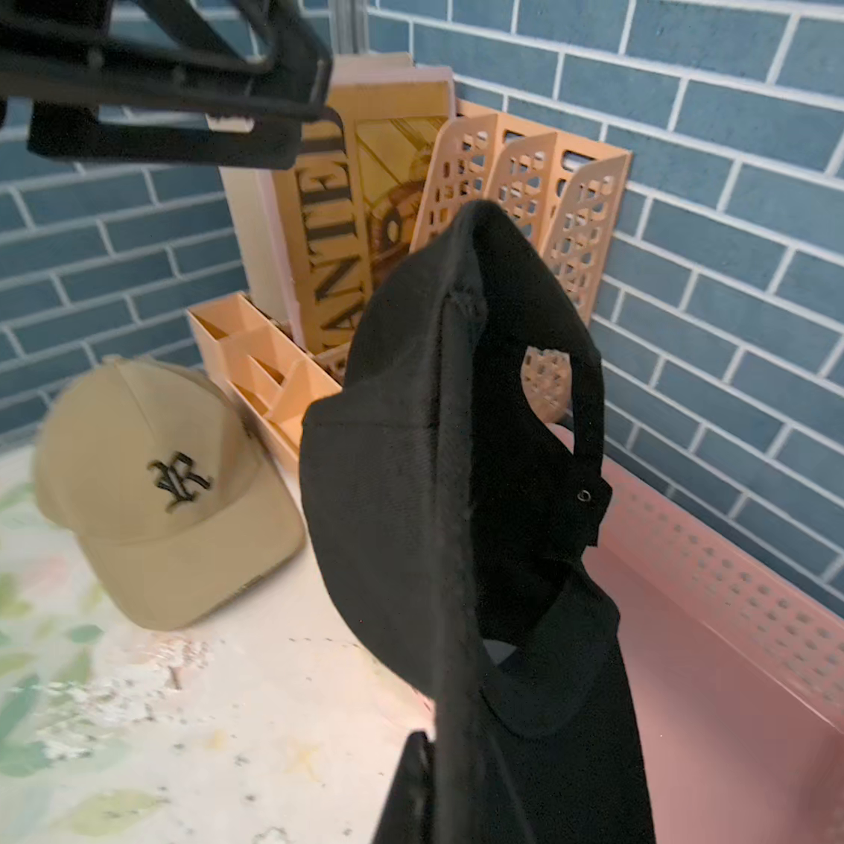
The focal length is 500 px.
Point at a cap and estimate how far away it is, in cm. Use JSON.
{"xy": [154, 473], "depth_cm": 43.0}
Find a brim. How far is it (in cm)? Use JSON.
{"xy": [169, 579], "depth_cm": 42.8}
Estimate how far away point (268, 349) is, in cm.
58.8
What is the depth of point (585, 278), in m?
0.521
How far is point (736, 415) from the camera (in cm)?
48.8
